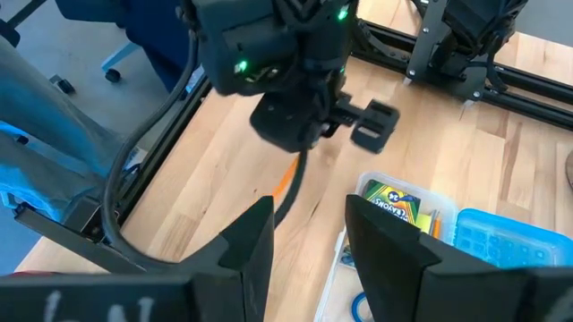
(1) I'm trying to aim at the blue lid — tell me the sideways and up/down shift. Use inches. Roughly is fine.
Solution: 11 right, then 7 down
(2) how far to the yellow-green crayon box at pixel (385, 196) from the fingertips
Use inches. Roughly is fine. Number only.
Solution: 12
(3) Is the blue lid beyond where the jaws end up after a 7 in advance along their pointing direction? (Y/N)
Solution: Y.
